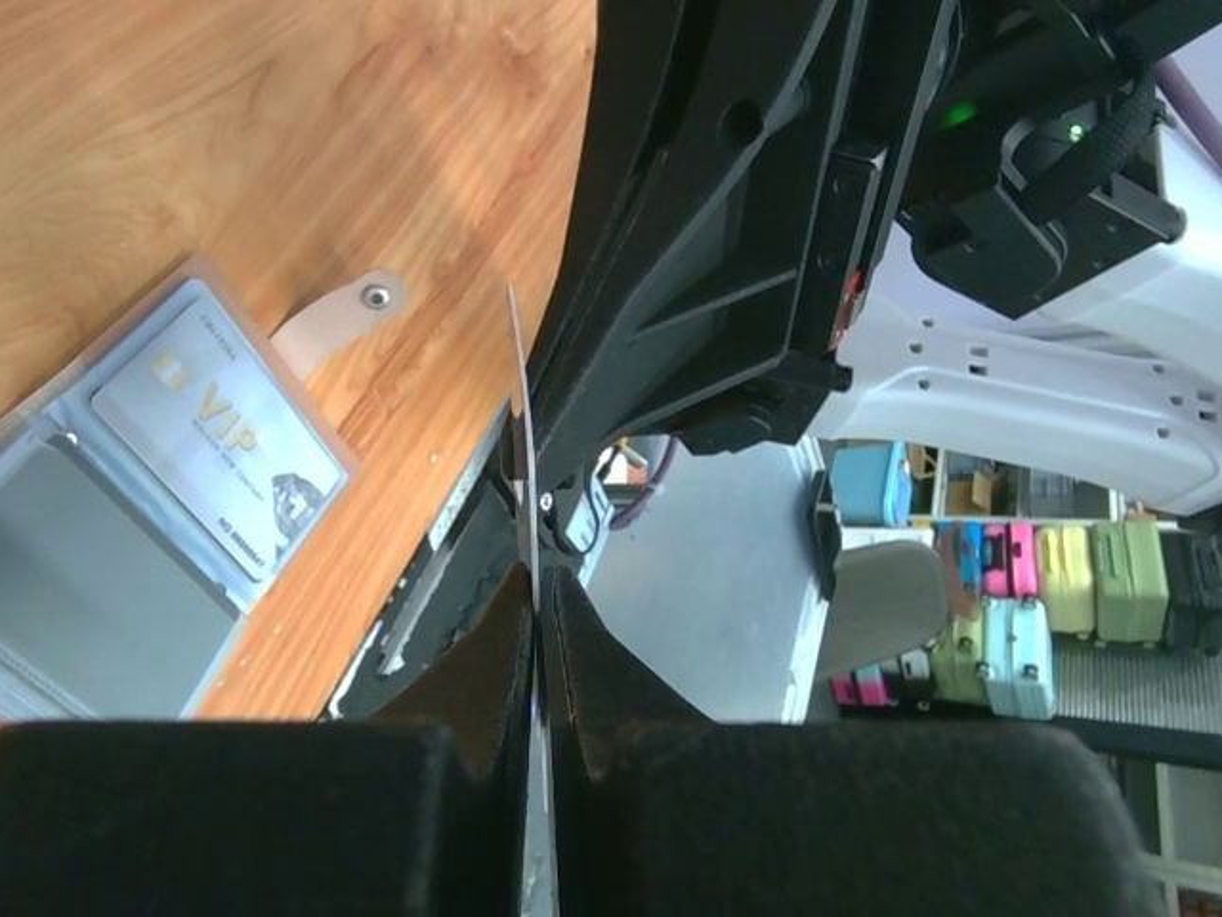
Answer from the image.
Which way should the gripper drift, left or right, to bump into the pale credit card @ (191,402)? Left.
If someone blew on the card holder @ (46,597) from the side facing the middle of the photo, which way would it drift in the image, right or left? Left.
Which image half, right or left, should the arm drop a lid in so it shares a side with the pale credit card @ (191,402)? Left.
